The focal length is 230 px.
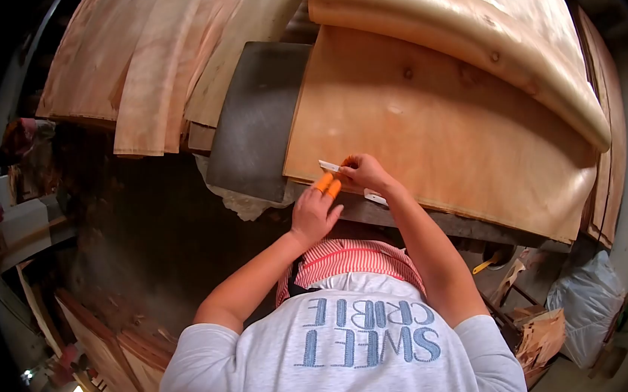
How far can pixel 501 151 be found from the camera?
1.534ft

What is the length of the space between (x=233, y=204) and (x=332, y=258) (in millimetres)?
857

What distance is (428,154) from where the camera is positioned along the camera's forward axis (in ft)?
1.587

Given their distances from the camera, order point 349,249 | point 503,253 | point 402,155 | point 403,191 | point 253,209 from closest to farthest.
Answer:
point 403,191 < point 349,249 < point 402,155 < point 503,253 < point 253,209

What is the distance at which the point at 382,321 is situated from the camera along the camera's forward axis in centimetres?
20.8

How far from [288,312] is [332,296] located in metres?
0.055

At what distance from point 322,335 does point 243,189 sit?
413 millimetres

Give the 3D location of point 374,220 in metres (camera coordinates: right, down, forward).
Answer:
(0.141, 0.056, 0.525)

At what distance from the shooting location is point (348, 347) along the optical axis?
18.2 cm

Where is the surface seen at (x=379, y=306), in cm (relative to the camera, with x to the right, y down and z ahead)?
(7.1, 12.3, 22.8)

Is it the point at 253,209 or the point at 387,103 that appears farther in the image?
the point at 253,209

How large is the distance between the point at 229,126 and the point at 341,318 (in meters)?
0.488

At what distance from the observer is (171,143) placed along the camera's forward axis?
0.584 meters

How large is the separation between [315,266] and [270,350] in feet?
0.768

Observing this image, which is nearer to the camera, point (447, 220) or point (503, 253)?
point (447, 220)

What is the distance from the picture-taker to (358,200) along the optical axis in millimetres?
516

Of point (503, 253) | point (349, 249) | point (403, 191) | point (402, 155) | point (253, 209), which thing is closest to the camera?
point (403, 191)

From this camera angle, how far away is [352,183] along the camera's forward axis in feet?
1.587

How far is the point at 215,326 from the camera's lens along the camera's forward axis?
0.245m

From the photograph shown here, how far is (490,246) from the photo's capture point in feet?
2.029

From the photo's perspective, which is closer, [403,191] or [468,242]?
[403,191]

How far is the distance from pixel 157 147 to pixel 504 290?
7.584 feet

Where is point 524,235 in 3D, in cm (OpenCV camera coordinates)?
(70.6, 12.6, 52.4)
